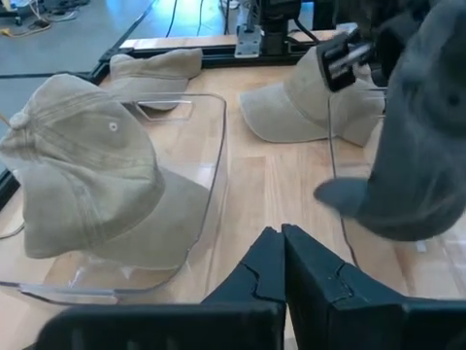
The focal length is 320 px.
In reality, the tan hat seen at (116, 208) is 186 millimeters wide.
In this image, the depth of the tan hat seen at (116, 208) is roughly 264 millimeters.
